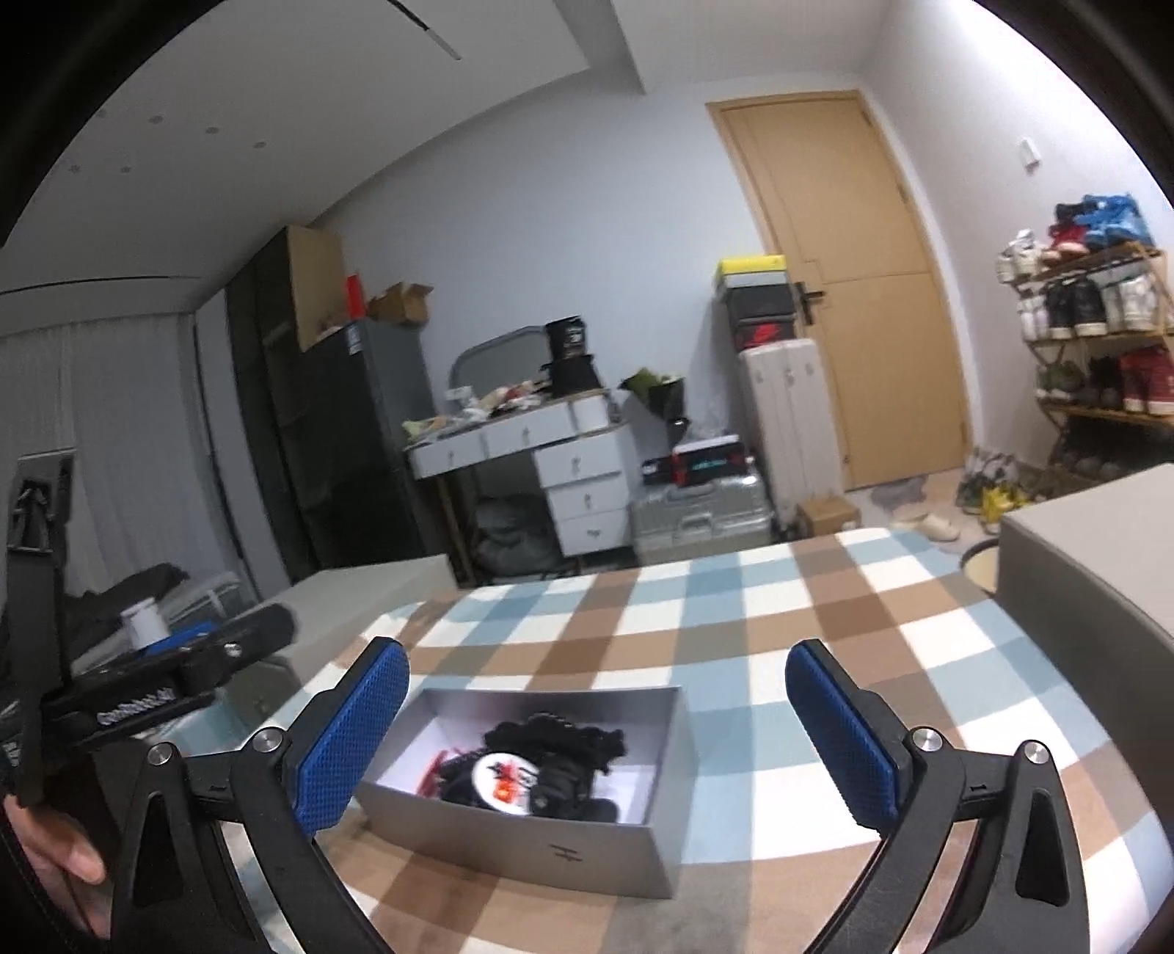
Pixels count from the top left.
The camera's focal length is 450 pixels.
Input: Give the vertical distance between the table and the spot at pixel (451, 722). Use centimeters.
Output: approx. 3.7 centimetres
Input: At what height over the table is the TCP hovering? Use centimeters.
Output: approx. 15.3 centimetres
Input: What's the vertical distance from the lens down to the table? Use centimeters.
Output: approx. 21.6 centimetres
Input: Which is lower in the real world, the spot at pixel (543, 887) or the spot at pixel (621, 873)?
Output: the spot at pixel (543, 887)
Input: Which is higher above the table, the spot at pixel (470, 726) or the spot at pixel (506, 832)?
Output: the spot at pixel (506, 832)
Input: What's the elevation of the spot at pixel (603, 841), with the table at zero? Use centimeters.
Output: approx. 5.8 centimetres
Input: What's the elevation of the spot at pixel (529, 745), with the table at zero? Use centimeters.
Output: approx. 4.8 centimetres
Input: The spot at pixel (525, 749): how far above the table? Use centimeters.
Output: approx. 4.0 centimetres
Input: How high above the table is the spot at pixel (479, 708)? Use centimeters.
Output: approx. 5.2 centimetres
